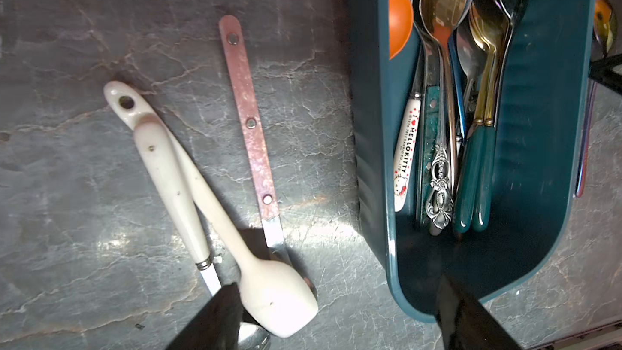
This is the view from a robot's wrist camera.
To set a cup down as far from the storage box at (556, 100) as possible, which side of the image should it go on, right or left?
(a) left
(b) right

a

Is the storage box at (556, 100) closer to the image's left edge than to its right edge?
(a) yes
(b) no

b

